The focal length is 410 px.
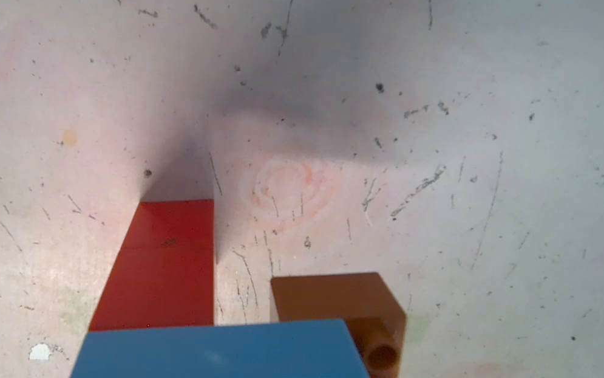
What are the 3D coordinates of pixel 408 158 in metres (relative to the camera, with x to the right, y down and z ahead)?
(0.041, -0.011, 0.181)

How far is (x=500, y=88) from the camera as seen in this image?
0.585ft

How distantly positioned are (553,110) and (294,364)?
0.506 ft

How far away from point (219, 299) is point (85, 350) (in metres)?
0.111

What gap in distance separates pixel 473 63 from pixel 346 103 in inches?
1.88

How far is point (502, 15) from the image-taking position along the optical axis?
168mm

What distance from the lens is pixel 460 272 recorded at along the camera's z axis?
8.19 inches

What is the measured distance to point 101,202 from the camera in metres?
0.160

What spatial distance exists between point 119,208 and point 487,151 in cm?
15.3

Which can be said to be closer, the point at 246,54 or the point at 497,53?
the point at 246,54

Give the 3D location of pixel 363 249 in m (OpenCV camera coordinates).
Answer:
(0.025, 0.025, 0.193)

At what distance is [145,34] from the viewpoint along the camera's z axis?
0.466 feet

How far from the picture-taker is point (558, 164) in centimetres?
19.6

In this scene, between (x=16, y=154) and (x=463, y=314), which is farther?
(x=463, y=314)

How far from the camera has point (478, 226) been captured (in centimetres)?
20.0

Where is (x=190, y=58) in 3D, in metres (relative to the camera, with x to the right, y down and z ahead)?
(-0.042, -0.045, 0.148)

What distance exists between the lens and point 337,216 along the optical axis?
18.5cm

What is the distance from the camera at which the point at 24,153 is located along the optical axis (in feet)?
0.479

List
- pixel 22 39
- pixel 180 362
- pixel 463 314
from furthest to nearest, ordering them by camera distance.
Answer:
pixel 463 314 → pixel 22 39 → pixel 180 362

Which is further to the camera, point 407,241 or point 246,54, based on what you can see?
point 407,241

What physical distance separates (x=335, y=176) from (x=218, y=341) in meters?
0.104

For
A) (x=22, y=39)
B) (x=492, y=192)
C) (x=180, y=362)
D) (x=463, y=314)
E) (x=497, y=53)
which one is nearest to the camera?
(x=180, y=362)

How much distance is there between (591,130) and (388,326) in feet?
0.436
